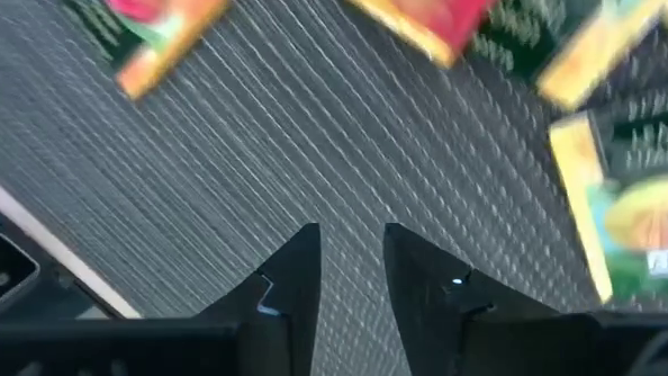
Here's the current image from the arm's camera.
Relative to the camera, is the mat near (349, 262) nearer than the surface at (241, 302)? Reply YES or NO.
NO
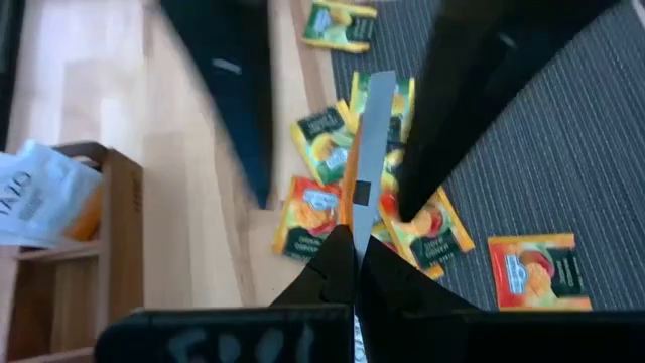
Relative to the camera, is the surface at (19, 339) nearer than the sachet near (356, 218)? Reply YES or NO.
NO
